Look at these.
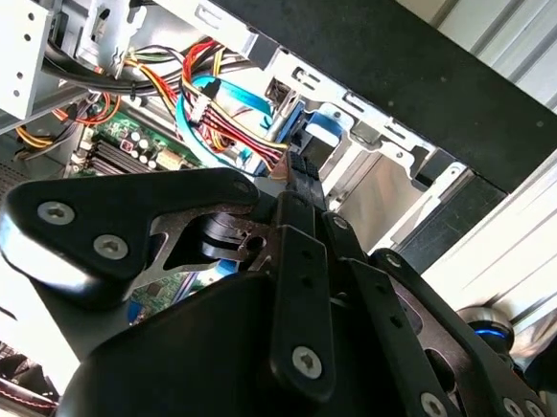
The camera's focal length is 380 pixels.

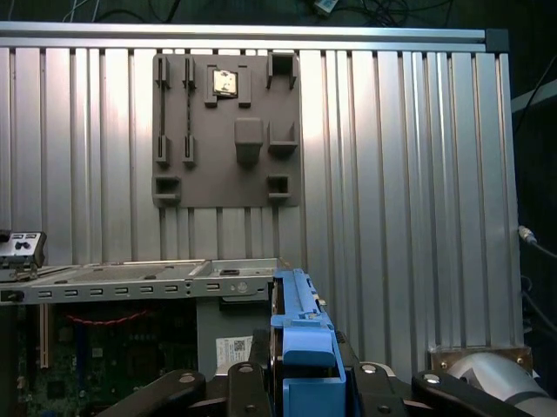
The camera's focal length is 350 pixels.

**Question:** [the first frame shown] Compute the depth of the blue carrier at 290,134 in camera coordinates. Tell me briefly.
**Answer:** Looks like 19.0 centimeters.

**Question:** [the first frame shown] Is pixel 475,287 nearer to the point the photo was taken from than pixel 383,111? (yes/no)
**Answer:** No

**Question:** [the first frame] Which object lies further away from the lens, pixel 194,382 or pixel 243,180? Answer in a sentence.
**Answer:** Pixel 243,180 lies farther out.

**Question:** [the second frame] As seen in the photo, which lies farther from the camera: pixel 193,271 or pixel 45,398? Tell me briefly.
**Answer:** pixel 45,398

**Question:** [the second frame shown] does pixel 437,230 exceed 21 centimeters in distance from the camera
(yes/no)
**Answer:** Yes

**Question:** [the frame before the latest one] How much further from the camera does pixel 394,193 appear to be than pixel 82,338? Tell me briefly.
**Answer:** Estimated 19.6 centimeters.

